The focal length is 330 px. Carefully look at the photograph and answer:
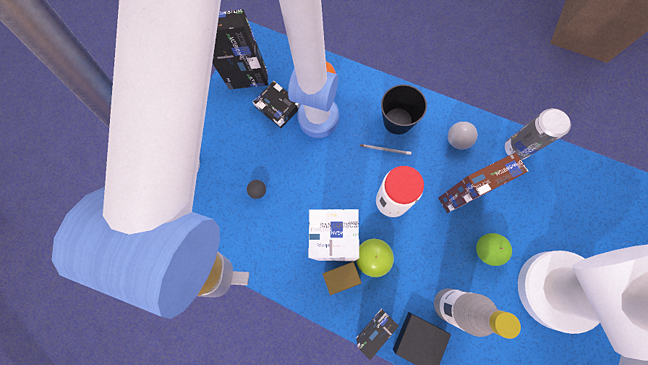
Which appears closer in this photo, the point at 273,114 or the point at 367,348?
the point at 367,348

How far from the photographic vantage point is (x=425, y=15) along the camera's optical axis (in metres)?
1.680

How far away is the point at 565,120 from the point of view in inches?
22.35

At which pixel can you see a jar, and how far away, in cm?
(399,191), 54.2 cm

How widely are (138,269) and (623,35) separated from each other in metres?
1.950

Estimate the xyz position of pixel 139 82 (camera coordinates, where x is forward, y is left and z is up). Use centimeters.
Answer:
(17.8, 9.8, 5.3)

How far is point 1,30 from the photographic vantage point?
5.952ft

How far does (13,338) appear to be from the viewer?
1407 millimetres

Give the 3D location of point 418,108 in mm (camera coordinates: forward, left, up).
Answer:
(686, -194, 153)

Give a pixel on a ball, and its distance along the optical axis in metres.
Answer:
[462, 135], 0.656 metres

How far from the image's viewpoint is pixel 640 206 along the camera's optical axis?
655mm

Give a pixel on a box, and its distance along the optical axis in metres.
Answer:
[238,52], 0.647 metres

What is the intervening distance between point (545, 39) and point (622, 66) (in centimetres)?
35.6

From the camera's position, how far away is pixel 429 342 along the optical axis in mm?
585

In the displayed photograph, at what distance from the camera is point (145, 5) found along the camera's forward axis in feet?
0.556

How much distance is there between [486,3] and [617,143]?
0.893m

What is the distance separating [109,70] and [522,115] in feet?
6.666

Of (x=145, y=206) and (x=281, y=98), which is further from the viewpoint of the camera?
(x=281, y=98)

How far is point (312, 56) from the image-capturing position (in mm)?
483

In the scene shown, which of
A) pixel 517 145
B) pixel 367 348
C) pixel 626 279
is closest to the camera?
pixel 626 279

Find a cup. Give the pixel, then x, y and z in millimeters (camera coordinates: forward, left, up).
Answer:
(403, 108), at (727, -173, 162)
